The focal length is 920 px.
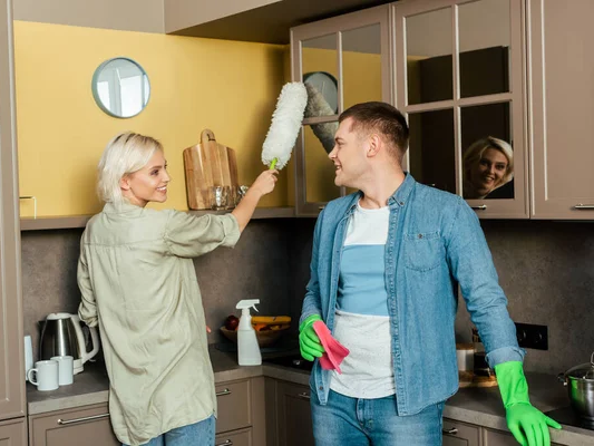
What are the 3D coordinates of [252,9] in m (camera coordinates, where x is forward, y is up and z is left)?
(3.40, 0.79, 0.16)

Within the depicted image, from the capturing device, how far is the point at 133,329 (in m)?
2.99

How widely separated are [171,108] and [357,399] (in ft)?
5.73

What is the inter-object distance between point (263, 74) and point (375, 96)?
38.0 inches

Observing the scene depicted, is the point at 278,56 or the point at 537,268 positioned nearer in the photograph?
the point at 537,268

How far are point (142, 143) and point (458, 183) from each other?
1038mm

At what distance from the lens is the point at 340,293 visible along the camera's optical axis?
2684 millimetres

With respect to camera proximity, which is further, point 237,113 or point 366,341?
point 237,113

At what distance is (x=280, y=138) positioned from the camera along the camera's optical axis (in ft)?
11.0

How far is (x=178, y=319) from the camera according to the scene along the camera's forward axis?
300 centimetres

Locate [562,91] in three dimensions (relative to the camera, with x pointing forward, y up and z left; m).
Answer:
(2.67, 0.38, -0.77)

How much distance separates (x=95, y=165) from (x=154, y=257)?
828 mm

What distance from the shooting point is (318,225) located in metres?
2.85

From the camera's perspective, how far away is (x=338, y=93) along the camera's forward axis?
345 cm

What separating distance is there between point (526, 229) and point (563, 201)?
0.59m

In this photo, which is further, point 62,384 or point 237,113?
point 237,113

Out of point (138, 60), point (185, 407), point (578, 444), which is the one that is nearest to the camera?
point (578, 444)

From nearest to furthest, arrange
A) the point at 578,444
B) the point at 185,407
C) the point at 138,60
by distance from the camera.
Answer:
the point at 578,444, the point at 185,407, the point at 138,60

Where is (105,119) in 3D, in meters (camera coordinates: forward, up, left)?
(3.66, 0.41, 0.76)

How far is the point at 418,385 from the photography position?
249cm

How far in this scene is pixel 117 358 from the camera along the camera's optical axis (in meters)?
3.02

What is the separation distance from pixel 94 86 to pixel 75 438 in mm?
1374

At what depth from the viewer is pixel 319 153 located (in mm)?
3610
